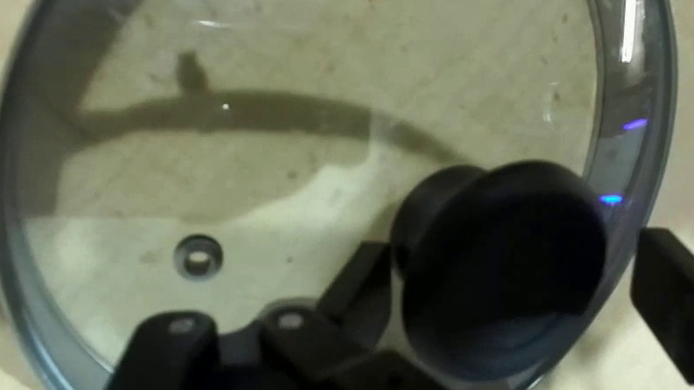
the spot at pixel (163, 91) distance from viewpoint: 17.9 centimetres
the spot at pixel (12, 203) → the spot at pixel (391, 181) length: 11.2 centimetres
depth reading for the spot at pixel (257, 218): 20.6 centimetres
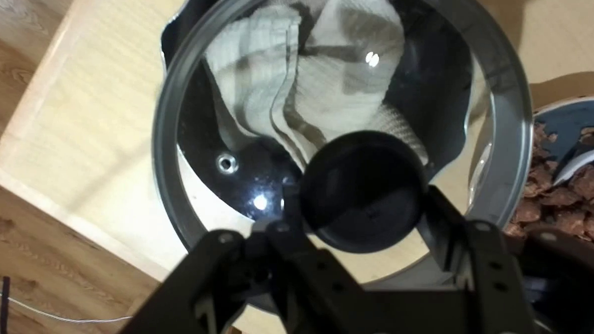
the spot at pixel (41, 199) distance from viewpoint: 38.0 centimetres
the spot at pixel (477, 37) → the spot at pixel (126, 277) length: 147.1 centimetres
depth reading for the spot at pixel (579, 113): 31.5 centimetres
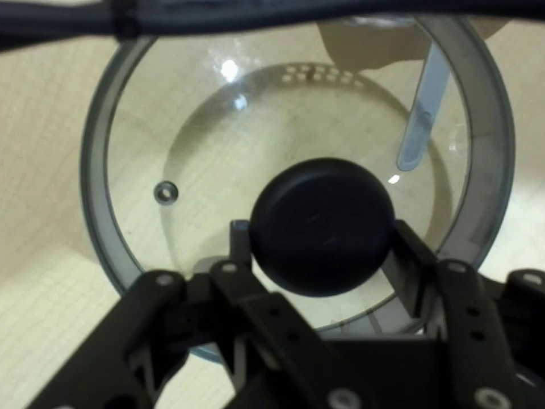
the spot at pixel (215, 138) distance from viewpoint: 29.9 centimetres
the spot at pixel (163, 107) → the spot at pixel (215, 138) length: 4.2 centimetres
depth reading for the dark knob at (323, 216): 15.0 centimetres
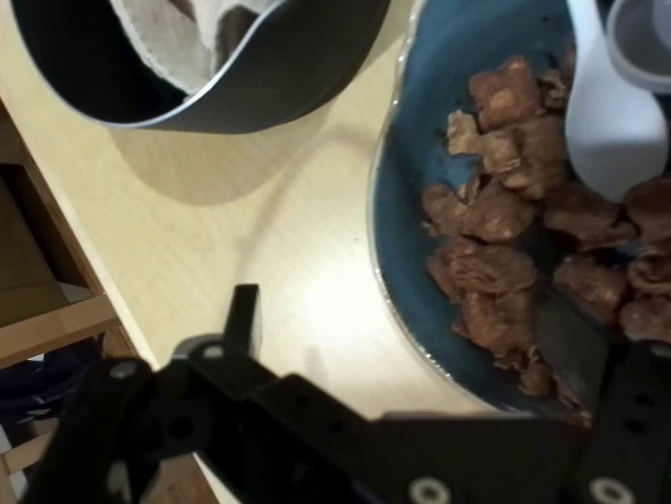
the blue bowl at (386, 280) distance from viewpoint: 24.9 centimetres
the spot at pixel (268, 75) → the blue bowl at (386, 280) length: 10.9 centimetres
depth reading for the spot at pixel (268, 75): 22.9 centimetres
